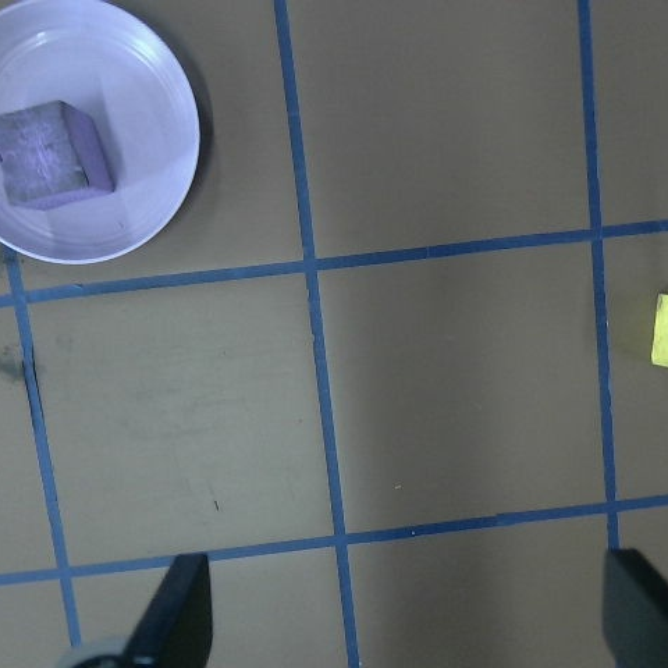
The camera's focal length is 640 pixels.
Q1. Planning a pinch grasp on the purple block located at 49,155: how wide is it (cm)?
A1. 7.4 centimetres, roughly.

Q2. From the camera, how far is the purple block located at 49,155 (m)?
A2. Close to 0.458 metres.

